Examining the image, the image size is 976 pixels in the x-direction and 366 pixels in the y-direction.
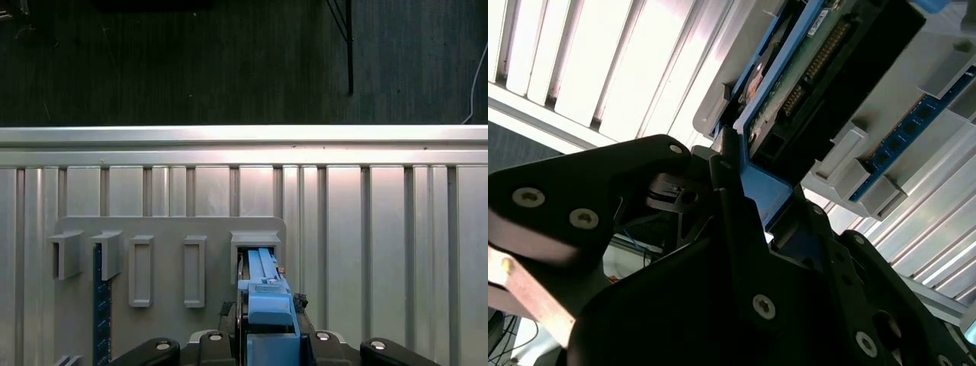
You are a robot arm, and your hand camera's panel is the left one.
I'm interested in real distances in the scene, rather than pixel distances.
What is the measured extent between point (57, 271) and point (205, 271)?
122 millimetres

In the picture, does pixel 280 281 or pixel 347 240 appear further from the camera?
pixel 347 240

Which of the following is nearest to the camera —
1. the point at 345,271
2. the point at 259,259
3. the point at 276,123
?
the point at 259,259

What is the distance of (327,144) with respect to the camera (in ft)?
0.906

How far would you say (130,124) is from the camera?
1100 mm

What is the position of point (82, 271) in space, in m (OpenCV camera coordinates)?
(-0.143, 0.075, 0.266)

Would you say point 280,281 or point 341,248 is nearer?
point 280,281

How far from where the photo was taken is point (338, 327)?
270mm

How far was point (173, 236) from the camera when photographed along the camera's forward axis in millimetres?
265

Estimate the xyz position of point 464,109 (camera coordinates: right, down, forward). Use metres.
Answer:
(0.818, -0.286, 1.109)

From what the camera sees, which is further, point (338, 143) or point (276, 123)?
point (276, 123)

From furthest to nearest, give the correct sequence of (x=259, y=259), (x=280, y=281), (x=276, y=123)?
(x=276, y=123) > (x=259, y=259) > (x=280, y=281)

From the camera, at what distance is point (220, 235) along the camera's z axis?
0.266 meters

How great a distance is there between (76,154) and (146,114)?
2.883 ft

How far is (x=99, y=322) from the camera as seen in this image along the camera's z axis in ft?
0.807

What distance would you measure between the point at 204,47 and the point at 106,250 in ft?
3.366

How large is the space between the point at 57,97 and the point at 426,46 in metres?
1.391

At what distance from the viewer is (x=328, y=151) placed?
27.5cm

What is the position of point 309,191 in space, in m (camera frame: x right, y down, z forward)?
(0.060, 0.004, 0.274)

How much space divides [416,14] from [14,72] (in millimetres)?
1522

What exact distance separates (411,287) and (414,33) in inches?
46.57

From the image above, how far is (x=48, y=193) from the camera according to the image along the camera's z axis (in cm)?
27.4

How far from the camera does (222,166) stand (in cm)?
27.5
